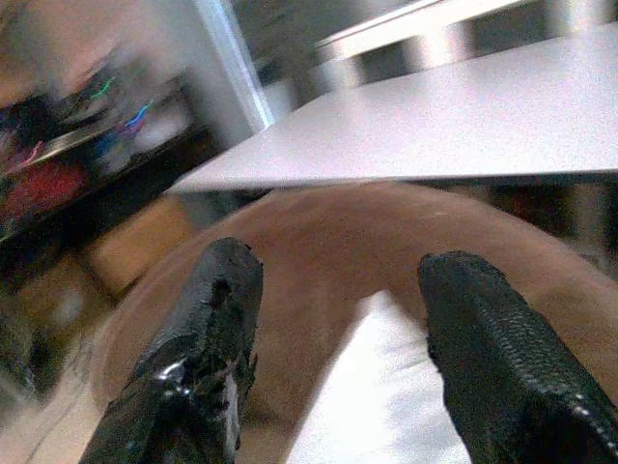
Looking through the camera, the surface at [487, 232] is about 401 mm away.
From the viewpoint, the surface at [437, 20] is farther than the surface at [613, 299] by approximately 736 mm.
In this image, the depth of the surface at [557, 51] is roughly 830 mm.
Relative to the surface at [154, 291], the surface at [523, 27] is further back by 263 mm.
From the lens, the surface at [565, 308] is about 315 mm away.
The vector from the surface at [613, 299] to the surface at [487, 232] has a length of 120 mm.
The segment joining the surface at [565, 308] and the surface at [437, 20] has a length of 974 mm.
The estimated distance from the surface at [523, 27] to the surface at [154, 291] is 1025 mm.
